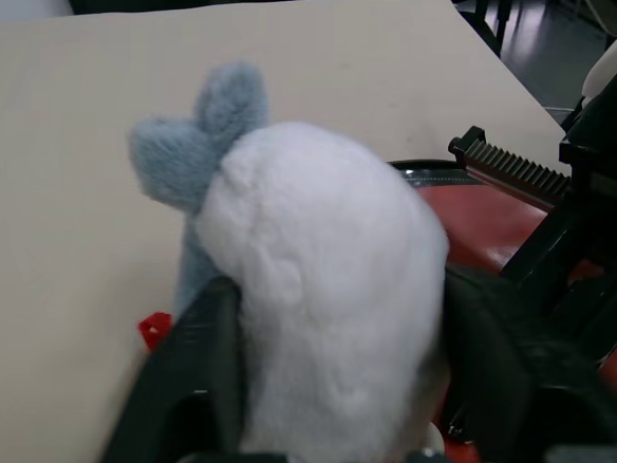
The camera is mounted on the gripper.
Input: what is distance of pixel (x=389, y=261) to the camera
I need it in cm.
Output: 7.7 centimetres.
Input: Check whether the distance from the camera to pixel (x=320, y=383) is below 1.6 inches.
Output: No.
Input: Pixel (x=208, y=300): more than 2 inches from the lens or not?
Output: Yes.
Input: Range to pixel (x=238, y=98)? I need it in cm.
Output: 9.3 centimetres.
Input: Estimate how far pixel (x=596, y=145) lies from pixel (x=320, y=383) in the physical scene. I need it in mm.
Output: 85 millimetres.
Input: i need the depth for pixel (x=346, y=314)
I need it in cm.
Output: 7.3 centimetres.
